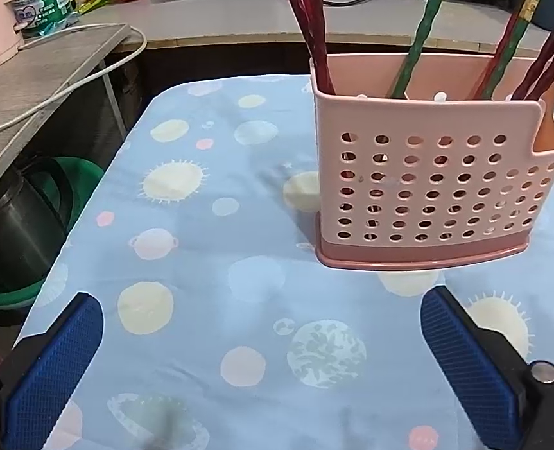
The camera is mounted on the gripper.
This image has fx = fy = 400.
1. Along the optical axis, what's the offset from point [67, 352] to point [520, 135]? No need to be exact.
Roughly 5 inches
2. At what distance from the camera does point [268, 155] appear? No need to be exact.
Roughly 16 inches
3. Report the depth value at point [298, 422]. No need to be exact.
Roughly 9 inches
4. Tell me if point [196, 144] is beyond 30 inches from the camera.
No
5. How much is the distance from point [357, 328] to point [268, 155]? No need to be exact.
Roughly 8 inches
